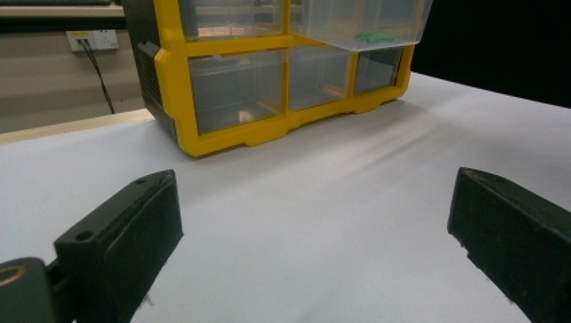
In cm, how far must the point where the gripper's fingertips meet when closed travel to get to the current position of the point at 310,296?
10.4

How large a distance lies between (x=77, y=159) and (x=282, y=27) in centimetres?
26.4

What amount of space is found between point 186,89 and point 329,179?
16.3 centimetres

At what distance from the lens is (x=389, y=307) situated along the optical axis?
0.178 metres

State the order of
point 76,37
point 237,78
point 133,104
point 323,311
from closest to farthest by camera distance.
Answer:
point 323,311
point 237,78
point 76,37
point 133,104

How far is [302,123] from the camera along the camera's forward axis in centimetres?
38.9

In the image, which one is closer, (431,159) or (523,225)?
(523,225)

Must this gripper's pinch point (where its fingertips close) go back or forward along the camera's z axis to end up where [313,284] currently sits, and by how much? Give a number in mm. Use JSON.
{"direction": "forward", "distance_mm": 77}

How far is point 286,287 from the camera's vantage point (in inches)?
7.41

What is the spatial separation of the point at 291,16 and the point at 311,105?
0.394ft

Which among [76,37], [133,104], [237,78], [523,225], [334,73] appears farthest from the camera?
[133,104]

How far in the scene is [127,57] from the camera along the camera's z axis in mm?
1345

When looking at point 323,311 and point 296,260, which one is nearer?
point 323,311

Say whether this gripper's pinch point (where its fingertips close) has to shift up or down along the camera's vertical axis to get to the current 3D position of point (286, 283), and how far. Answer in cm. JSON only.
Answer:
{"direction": "down", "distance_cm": 7.2}

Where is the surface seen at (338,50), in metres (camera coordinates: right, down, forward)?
(0.068, -0.143, 0.375)

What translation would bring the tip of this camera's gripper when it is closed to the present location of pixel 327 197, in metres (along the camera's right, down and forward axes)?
(0.029, 0.025, 0.157)

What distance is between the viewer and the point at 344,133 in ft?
1.276

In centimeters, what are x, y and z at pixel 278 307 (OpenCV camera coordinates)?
(-0.5, 8.8, 17.6)

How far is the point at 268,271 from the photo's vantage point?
198 mm

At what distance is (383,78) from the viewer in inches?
18.79

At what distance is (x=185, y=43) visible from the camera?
0.255 m

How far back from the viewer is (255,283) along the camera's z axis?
0.622 feet

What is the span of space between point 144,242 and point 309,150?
11.14 inches

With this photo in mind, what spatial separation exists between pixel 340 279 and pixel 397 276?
0.132ft

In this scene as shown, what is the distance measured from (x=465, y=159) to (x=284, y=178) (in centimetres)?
21.7

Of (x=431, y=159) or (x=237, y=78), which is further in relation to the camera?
(x=431, y=159)

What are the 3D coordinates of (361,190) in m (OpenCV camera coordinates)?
(0.073, 0.028, 0.282)
